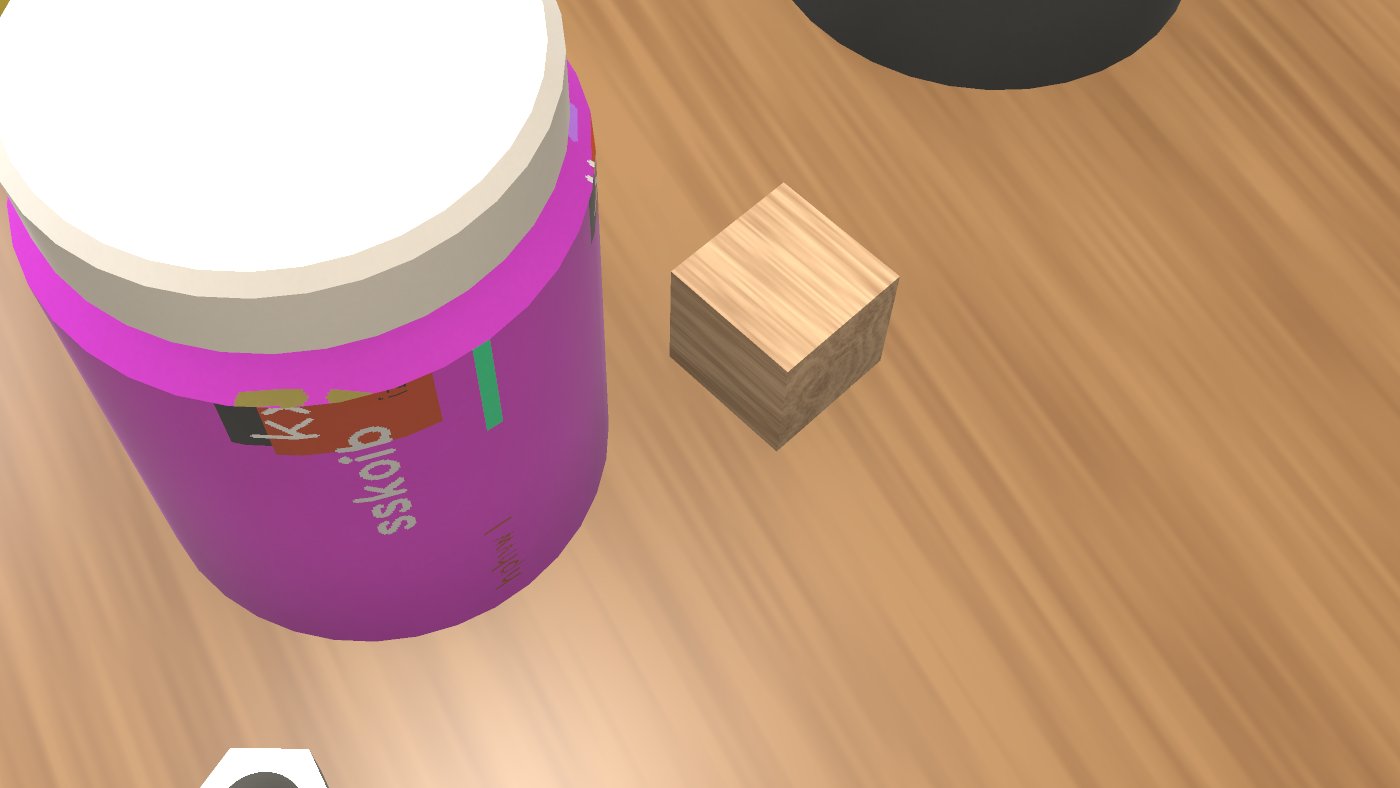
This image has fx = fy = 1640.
The range from the camera to the spot at x=2, y=0 is 265 mm.
The segment joining the jar @ x=324, y=285 and the spot at x=2, y=0 has a length of 130 mm.
In camera coordinates, the block @ x=780, y=314 has a depth of 253 mm.
Measured in 3D, the distance from the block @ x=780, y=314 to the spot at x=858, y=784 is 72 mm.
The distance from the camera to the jar @ x=324, y=285 is 171 mm.
Depth comparison of the spot at x=348, y=110 and the spot at x=1290, y=131: the farther is the spot at x=1290, y=131.
The range from the camera to the spot at x=1129, y=611 is 257 mm.
The spot at x=858, y=784 is at a depth of 242 mm.
